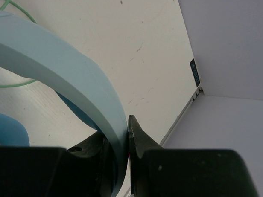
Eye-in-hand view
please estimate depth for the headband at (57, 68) 7.0 cm.
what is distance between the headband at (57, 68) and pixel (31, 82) 24.1 cm.
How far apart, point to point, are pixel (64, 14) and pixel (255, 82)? 57.9 cm.
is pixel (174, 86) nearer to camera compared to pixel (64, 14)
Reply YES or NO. NO.
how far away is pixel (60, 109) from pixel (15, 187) 29.8 cm.
